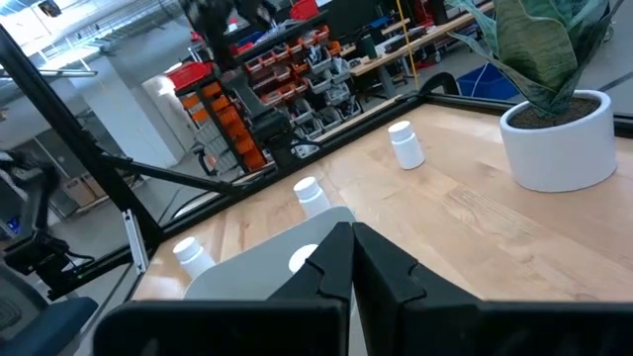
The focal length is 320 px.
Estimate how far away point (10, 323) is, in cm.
159.0
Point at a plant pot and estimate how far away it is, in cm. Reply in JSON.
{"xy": [561, 156], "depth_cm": 30.9}
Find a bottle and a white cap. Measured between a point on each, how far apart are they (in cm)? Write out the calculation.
Bottle: at (407, 148), depth ≈ 50.7 cm
White cap: at (307, 188), depth ≈ 46.7 cm
Difference across the image ≈ 17.0 cm
Depth difference = 50.7 - 46.7 = 4.0 cm
Total distance = sqrt(difference across the image^2 + depth difference^2) = sqrt(17.0^2 + 4.0^2) = 17.5 cm
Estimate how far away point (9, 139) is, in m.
4.42
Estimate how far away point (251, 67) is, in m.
2.42
